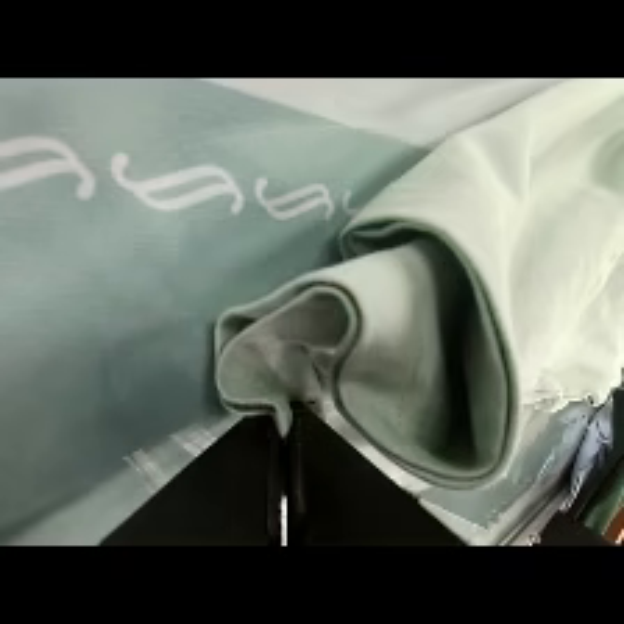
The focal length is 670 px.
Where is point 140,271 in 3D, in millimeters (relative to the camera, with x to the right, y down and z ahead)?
(-27, -9, 121)

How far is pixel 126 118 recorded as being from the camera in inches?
4.18

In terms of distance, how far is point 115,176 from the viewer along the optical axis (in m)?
0.109

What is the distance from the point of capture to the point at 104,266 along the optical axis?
0.114 m

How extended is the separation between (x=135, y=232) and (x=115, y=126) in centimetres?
1.9

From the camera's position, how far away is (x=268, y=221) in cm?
14.2

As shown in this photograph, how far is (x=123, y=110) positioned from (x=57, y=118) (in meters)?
0.011

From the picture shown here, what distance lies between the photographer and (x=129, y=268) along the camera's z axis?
11.9 centimetres

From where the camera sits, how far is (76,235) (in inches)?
4.27

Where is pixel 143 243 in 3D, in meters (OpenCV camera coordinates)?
(-0.026, -0.014, 0.119)

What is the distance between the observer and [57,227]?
0.345 ft

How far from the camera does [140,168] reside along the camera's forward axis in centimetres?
11.2

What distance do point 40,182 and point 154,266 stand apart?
28 mm

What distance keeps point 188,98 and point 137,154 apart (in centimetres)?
1.3

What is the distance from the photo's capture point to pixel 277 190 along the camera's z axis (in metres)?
0.140

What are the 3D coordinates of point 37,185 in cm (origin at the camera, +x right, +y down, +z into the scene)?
(-3.8, -2.1, 10.0)
